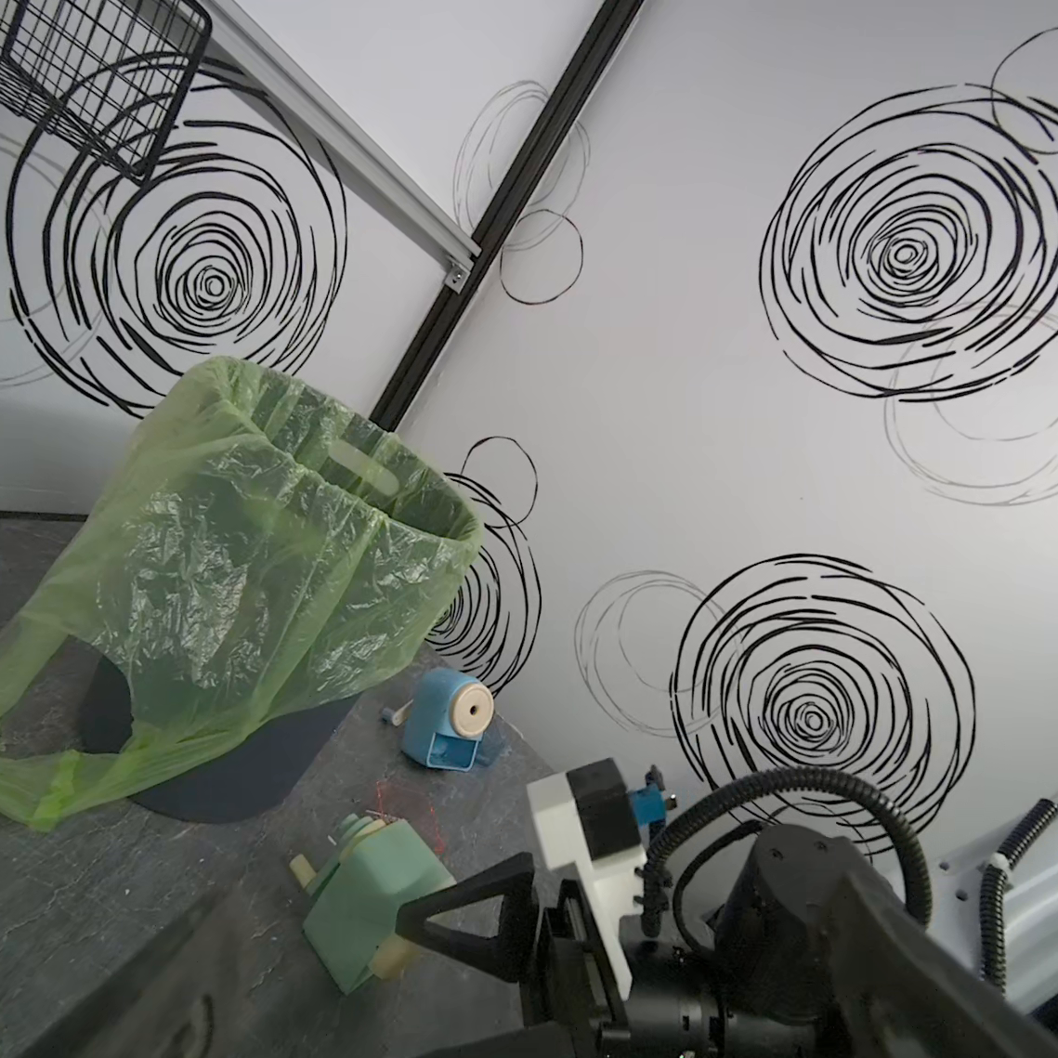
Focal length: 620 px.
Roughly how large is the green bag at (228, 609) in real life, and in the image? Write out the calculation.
Real span ≈ 29.9 cm
Opposite edges: (95, 804), (361, 417)
Span in the image = √((361 − 95)² + (804 − 417)²) = 470 px
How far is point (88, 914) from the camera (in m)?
0.334
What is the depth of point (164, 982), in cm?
7.5
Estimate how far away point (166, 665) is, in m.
0.292
